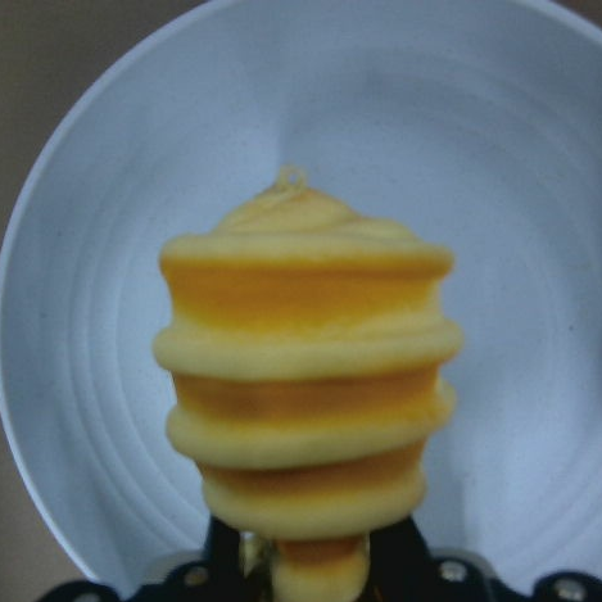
How far laterally do the gripper fingers have to travel to be aligned with the bread at (304, 385)?
=> 0.4 centimeters left
Alignment to the plate at (567, 256), two components please: lateral and vertical.
(A) 7.5 centimeters left, 7.1 centimeters down
(B) 7.5 centimeters right, 7.1 centimeters down
(C) 7.5 centimeters right, 7.1 centimeters up
(D) 7.5 centimeters left, 7.1 centimeters up
=> (C)
Is the gripper going to be short of the plate at (567, 256) even after moving 3.8 centimeters in the direction it points?
(A) Yes
(B) No
=> (B)
